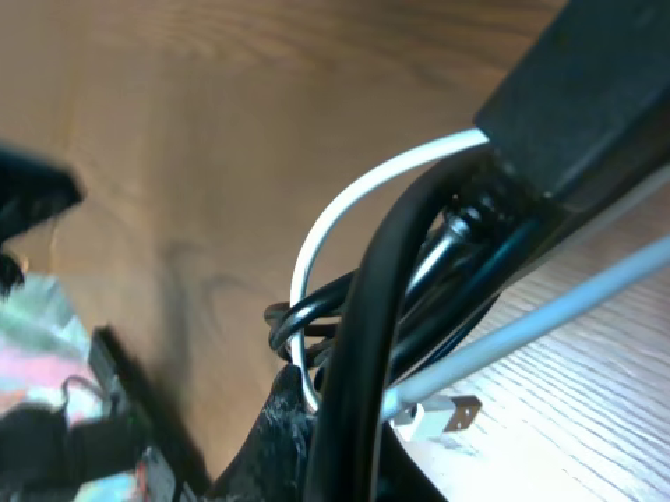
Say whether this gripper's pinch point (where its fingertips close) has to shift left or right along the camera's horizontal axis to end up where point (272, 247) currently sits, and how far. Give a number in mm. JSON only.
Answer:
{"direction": "left", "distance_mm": 46}

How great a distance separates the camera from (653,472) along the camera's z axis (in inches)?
7.37

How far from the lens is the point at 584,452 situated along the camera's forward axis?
20.5cm

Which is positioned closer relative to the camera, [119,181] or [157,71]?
[157,71]

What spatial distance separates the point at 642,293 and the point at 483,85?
0.126 metres

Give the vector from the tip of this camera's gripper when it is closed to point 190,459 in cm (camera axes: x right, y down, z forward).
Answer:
(-14.0, 17.5, 35.2)

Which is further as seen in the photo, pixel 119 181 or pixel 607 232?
pixel 119 181

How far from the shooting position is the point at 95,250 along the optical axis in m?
0.679

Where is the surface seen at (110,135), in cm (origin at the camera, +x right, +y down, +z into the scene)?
(-33.0, -16.9, 64.6)

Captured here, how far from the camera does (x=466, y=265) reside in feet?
0.241

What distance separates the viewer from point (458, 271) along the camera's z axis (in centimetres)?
7.4

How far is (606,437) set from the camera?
19.9 cm

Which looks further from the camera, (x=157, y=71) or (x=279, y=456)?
(x=157, y=71)

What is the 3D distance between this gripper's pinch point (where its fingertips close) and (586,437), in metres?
0.166

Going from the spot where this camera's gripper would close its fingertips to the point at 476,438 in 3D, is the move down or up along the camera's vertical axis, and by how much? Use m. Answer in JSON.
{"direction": "down", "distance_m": 0.063}

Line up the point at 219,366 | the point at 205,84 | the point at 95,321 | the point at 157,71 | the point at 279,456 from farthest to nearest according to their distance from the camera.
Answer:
the point at 95,321 → the point at 157,71 → the point at 205,84 → the point at 219,366 → the point at 279,456

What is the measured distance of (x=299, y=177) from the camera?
13.60 inches

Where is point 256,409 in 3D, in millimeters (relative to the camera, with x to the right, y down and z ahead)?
(-67, 133, 377)

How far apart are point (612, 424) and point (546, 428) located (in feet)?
0.092

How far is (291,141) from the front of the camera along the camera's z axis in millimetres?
353

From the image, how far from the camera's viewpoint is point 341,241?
12.27 inches

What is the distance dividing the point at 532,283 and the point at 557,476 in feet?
0.290

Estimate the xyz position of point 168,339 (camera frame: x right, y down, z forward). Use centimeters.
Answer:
(-18.6, 9.9, 49.6)

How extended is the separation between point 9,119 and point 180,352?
58.1cm

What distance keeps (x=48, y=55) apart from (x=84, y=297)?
1.384 ft

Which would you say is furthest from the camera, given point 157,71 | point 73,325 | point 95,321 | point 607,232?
point 73,325

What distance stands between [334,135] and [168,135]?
27.4cm
